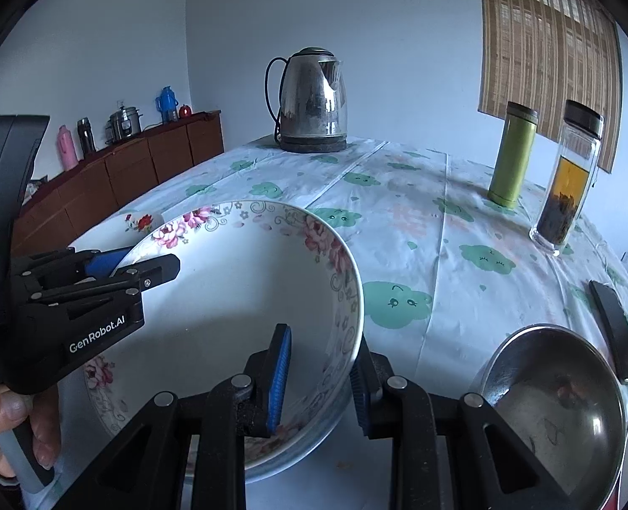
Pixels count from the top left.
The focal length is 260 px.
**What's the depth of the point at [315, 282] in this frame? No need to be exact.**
The point at [315, 282] has a depth from the camera of 15 cm.

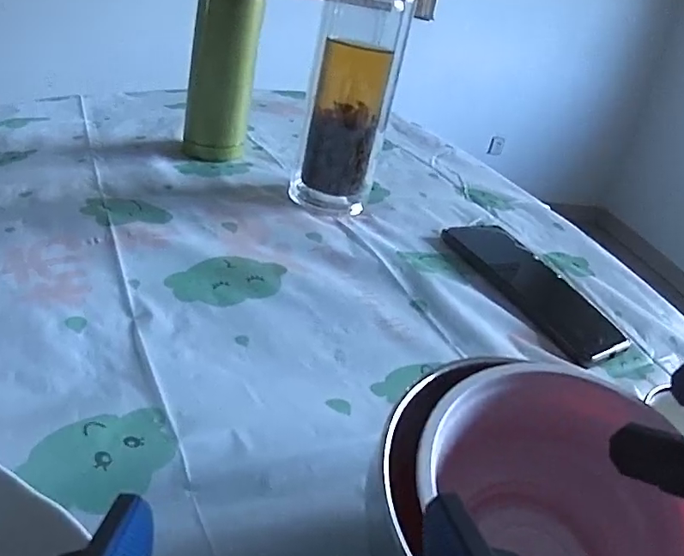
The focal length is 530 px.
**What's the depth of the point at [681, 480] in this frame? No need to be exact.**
The point at [681, 480] has a depth from the camera of 13 cm.

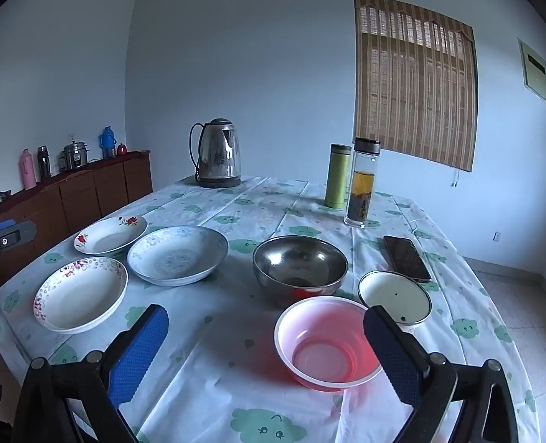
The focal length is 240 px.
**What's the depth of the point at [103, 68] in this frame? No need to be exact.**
The point at [103, 68] has a depth from the camera of 171 cm.

